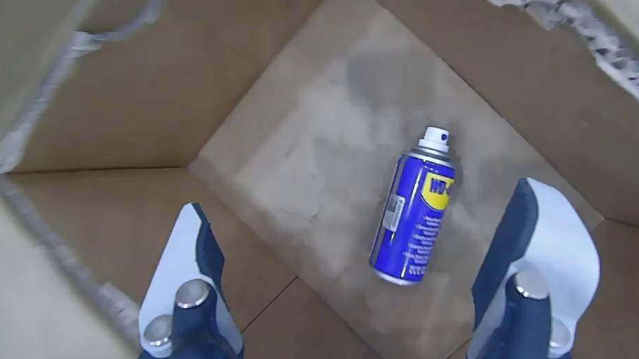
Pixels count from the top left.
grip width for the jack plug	not in frame
blue spray can in frame	yes
